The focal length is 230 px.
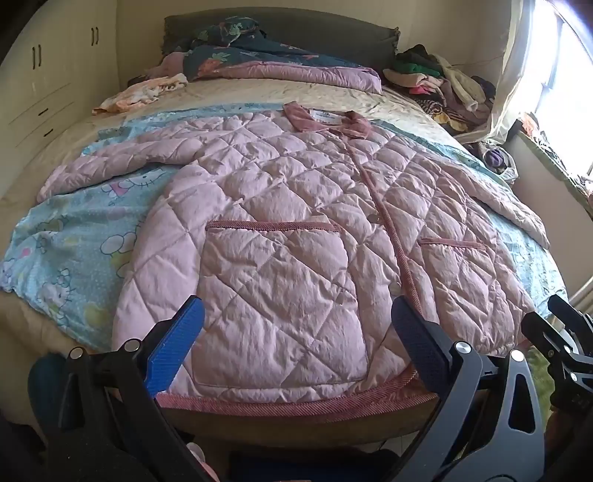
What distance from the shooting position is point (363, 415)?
0.490ft

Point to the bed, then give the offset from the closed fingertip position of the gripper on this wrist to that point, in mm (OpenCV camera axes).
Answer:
(259, 93), offset (-147, -620, 667)

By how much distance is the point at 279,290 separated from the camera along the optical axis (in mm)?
194

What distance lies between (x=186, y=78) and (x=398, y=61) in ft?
5.657

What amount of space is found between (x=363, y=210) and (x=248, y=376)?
0.233 metres

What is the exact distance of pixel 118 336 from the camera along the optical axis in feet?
0.444

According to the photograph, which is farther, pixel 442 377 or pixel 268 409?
pixel 268 409

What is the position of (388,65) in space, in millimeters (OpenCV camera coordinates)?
(855, -1567, 1539)

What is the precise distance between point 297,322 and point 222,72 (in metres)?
1.374

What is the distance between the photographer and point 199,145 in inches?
14.50

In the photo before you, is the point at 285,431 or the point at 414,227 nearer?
the point at 285,431

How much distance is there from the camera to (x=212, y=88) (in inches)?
33.84

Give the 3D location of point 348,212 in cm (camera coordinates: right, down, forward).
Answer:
(6.4, -2.9, 27.1)

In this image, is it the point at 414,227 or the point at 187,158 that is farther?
the point at 187,158

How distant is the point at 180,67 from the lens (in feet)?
3.317

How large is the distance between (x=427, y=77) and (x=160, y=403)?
2083 millimetres

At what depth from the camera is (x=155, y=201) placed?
29.0 centimetres

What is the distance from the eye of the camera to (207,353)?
15.6 centimetres
